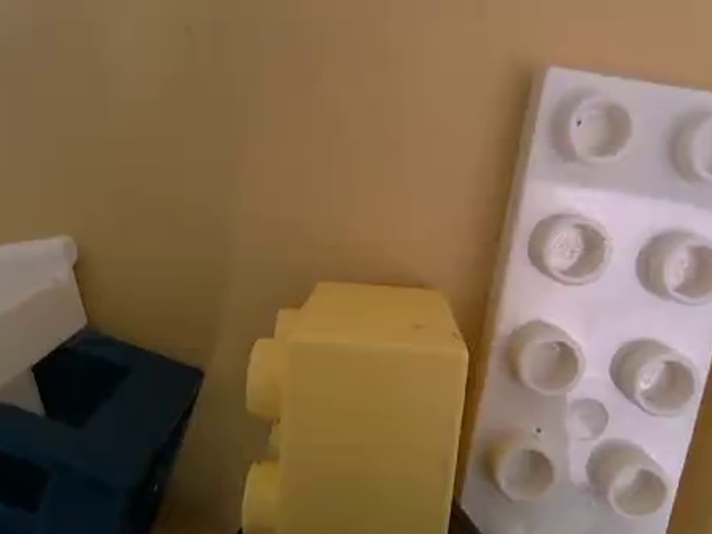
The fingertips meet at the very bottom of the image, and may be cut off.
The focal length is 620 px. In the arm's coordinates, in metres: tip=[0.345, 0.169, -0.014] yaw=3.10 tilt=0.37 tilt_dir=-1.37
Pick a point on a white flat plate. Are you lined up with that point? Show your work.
White flat plate: at (625, 340)
Where the gripper would land: (354, 523)
Offset right in the image ≈ 0.040 m
Offset up in the image ≈ 0.029 m
Image right, in the arm's axes = (cos(yaw), sin(yaw)) = (cos(3.10), sin(3.10)) = (-0.999, 0.042)
Image up, in the arm's axes = (-sin(yaw), cos(yaw)) = (-0.042, -0.999)
Move = offset right × image right + offset up × image up = 0.040 × (-0.999, 0.042) + 0.029 × (-0.042, -0.999) = (-0.041, -0.027) m
Goal = tip + move = (0.345, 0.169) + (-0.041, -0.027) = (0.304, 0.142) m
Distance to move = √((-0.041)² + (-0.027)²) = 0.049 m
Lined up (within 0.02 m)? 0.049 ≥ 0.02, so no
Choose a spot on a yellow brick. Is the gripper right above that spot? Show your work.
Yellow brick: at (370, 467)
Where the gripper would land: (354, 523)
Offset right in the image ≈ 0.004 m
Offset up in the image ≈ 0.017 m
Image right, in the arm's axes = (cos(yaw), sin(yaw)) = (cos(3.10), sin(3.10)) = (-0.999, 0.042)
Image up, in the arm's axes = (-sin(yaw), cos(yaw)) = (-0.042, -0.999)
Move = offset right × image right + offset up × image up = 0.004 × (-0.999, 0.042) + 0.017 × (-0.042, -0.999) = (-0.005, -0.017) m
Goal = tip + move = (0.345, 0.169) + (-0.005, -0.017) = (0.340, 0.152) m
Distance to move = √((-0.005)² + (-0.017)²) = 0.018 m
Lined up (within 0.02 m)? 0.018 < 0.02, so yes
